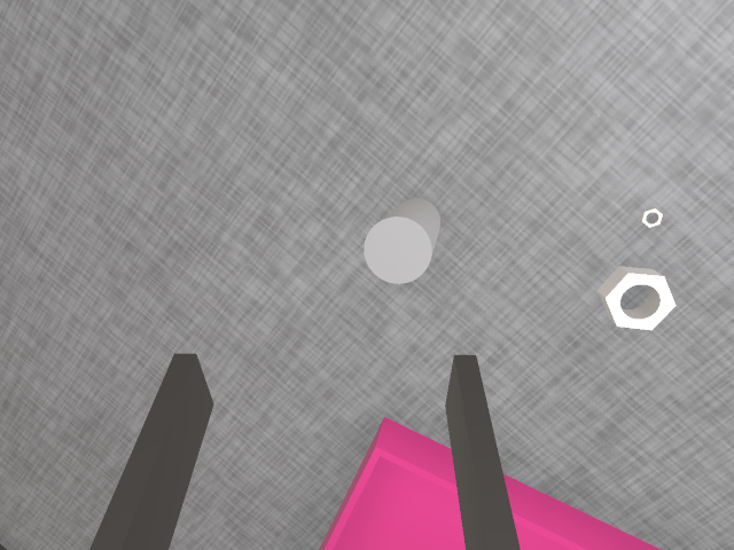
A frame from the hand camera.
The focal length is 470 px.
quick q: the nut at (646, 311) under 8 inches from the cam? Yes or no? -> no
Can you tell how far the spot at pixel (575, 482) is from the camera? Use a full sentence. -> The camera is separated from the spot at pixel (575, 482) by 12.4 inches.
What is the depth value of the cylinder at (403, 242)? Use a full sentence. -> The estimated depth of the cylinder at (403, 242) from the camera is 8.2 inches.
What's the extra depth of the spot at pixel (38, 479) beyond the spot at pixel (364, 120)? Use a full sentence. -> The extra depth of the spot at pixel (38, 479) over the spot at pixel (364, 120) is 5.2 inches.
